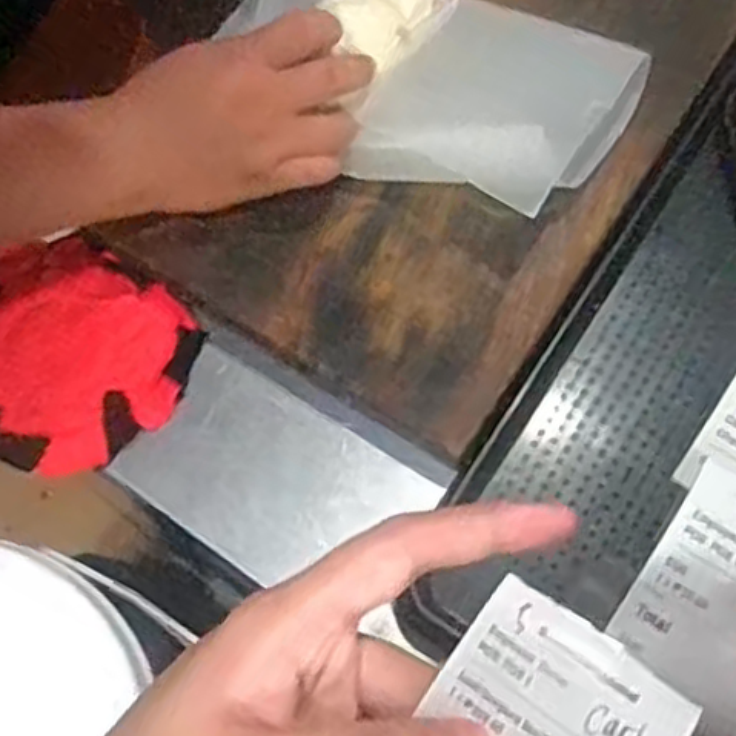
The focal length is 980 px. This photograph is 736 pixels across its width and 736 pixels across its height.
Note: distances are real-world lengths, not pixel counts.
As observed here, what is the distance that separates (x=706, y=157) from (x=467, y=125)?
7.58 inches

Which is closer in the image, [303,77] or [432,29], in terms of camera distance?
[303,77]

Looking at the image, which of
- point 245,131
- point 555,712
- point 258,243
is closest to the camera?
point 555,712

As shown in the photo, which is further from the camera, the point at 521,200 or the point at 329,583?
the point at 521,200

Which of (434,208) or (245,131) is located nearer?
(245,131)

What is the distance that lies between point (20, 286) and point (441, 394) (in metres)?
0.299

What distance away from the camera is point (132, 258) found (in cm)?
67.1

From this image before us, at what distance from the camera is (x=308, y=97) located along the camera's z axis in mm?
603

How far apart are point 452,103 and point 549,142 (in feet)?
0.230

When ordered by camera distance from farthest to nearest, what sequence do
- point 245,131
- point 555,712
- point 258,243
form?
point 258,243, point 245,131, point 555,712

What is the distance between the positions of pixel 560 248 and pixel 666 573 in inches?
16.64

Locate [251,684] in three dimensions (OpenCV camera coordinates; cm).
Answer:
(-2.7, 7.3, 23.1)

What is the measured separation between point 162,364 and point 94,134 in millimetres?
156

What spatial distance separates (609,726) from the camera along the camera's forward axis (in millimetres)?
234

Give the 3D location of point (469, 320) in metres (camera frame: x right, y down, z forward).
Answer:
(0.065, -0.031, 0.625)

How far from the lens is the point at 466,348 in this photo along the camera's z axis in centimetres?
61.9

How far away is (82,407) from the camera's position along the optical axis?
2.127ft

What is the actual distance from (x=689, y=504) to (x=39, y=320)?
530mm

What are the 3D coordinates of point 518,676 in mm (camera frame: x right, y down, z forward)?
(37, 75, 241)

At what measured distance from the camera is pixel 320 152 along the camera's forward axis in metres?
0.626

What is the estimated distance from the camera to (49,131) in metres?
0.570

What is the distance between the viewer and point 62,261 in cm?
68.1

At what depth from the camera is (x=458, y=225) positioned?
65.1 centimetres
